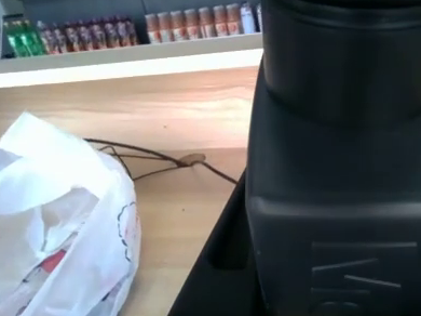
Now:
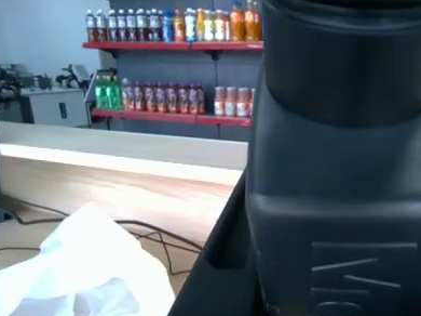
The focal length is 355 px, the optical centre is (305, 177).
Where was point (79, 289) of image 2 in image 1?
[44, 200]
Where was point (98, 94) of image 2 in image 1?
[14, 45]
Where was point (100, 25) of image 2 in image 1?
out of view
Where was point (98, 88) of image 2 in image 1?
[11, 37]
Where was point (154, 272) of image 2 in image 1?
[109, 162]
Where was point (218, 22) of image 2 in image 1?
out of view
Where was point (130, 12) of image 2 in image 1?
out of view
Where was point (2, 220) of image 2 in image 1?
out of view
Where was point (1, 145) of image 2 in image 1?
out of view
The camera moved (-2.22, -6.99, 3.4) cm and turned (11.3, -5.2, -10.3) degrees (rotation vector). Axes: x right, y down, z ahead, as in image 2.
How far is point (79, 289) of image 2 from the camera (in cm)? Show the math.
Same point in image 1: (44, 200)
Lens distortion: small
With the camera's turn undone = (44, 200) rotated by (-11.3, 5.2, 10.3) degrees = (80, 225)
Shift in y = 225 - 289 = -64 px
Pixels from centre = 225 - 177 = 48 px
Depth = (focal length * move down - pixels from centre * move ahead) / shift = (355 * (-6.99) - 48 * 3.4) / (-64) = (-2481.45 - 163.2) / (-64) = -2644.65 / (-64) = 41.3 cm
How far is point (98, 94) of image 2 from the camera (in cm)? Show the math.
Same point in image 1: (14, 45)
Lens distortion: small
With the camera's turn undone = (14, 45) rotated by (-11.3, 5.2, 10.3) degrees = (98, 85)
Shift in y = 85 - 94 = -9 px, too small to triangulate
Depth: about 189.2 cm
